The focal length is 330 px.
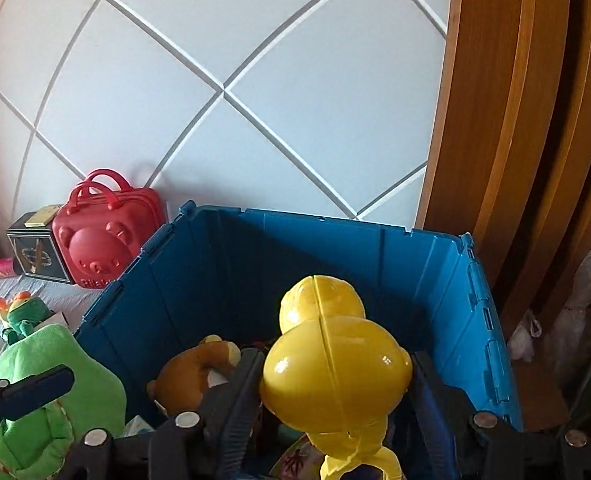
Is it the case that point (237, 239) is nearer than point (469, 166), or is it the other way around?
point (237, 239)

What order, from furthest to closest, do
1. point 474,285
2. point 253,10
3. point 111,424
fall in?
point 253,10
point 474,285
point 111,424

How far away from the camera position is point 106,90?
0.626 m

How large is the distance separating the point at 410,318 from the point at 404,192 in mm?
354

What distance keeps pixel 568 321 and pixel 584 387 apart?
0.989ft

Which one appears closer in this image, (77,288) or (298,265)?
(298,265)

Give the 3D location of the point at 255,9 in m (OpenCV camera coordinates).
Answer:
(-0.095, -0.464, 0.529)

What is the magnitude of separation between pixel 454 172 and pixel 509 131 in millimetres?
139

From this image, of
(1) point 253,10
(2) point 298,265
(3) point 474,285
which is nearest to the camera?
(3) point 474,285

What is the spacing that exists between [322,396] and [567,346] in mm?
1075

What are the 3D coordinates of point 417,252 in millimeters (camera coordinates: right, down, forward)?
(166, 16, 423)

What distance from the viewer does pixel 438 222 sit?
0.629 m

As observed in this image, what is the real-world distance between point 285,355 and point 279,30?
2.119ft

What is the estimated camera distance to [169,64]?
59.7cm

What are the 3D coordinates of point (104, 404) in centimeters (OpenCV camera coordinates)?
(-17.7, 13.8, 22.6)

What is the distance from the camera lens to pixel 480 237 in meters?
0.599

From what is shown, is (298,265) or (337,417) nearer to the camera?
(337,417)

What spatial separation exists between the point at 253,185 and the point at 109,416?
595 mm

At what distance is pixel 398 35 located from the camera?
53.3cm

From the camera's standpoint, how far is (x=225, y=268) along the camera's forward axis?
513 mm

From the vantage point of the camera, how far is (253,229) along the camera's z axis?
1.543ft

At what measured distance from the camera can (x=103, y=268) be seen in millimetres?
677

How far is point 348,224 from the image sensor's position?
1.416 ft
